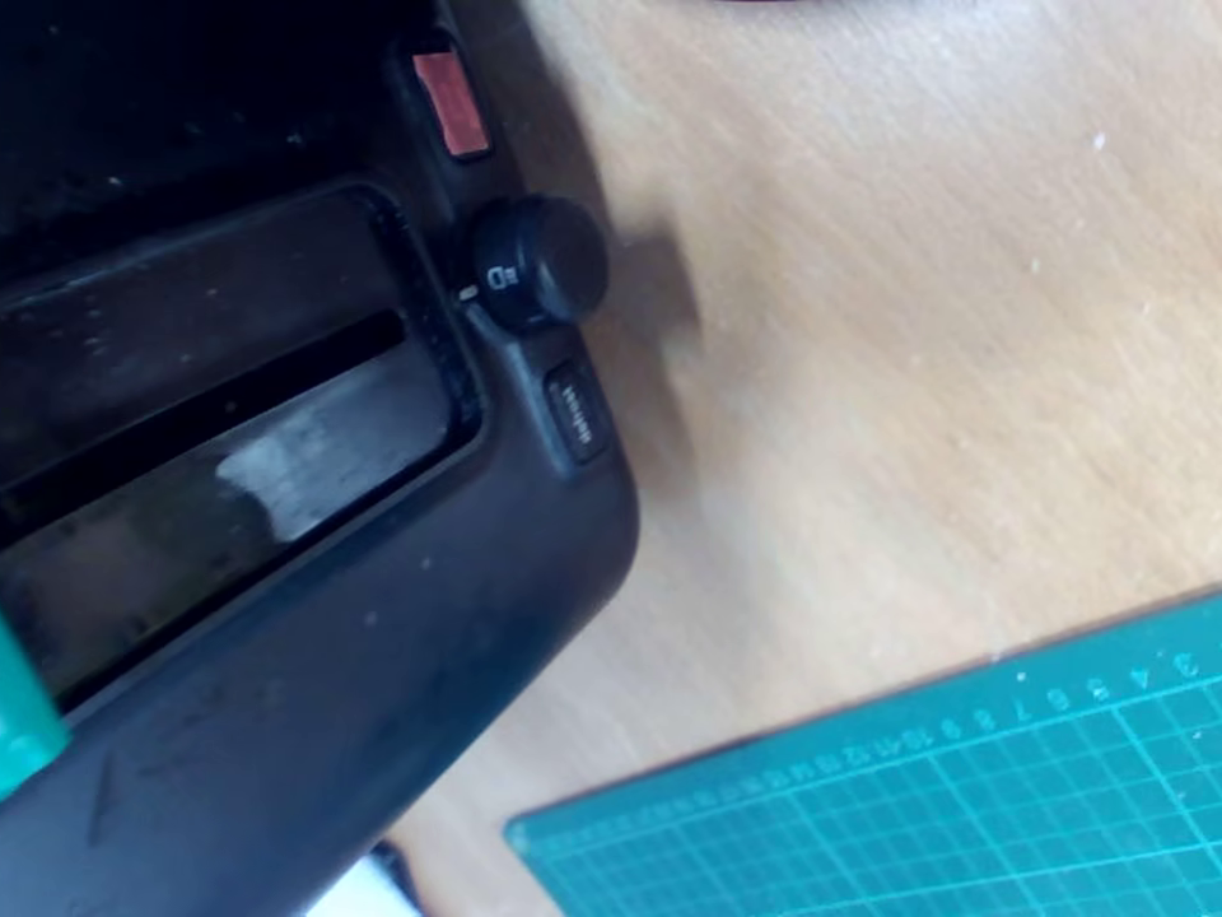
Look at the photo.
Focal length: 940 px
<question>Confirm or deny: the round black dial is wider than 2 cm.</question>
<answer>yes</answer>
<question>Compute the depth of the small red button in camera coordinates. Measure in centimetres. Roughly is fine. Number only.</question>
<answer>23</answer>
